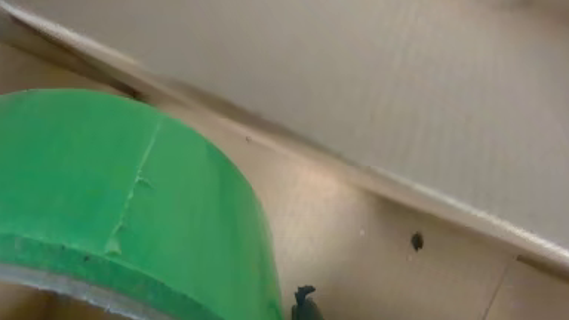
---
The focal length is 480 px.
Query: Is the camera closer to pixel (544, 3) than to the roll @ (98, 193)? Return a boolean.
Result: false
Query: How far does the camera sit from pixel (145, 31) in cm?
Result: 12.2
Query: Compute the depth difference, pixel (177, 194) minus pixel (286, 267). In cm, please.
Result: -13.7
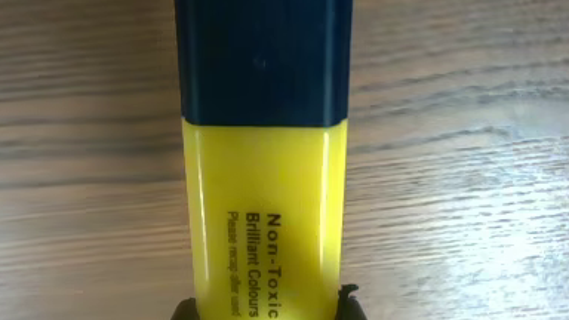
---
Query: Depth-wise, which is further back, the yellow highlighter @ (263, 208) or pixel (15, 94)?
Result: pixel (15, 94)
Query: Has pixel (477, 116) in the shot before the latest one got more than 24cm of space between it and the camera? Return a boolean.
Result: false
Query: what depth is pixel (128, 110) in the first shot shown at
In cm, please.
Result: 9.1
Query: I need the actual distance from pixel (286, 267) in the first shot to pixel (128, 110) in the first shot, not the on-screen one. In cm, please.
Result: 13.9
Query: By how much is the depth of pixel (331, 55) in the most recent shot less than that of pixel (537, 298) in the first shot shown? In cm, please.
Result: 11.5
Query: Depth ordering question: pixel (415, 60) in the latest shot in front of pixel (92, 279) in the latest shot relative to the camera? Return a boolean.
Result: true
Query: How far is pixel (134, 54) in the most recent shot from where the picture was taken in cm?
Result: 12.9
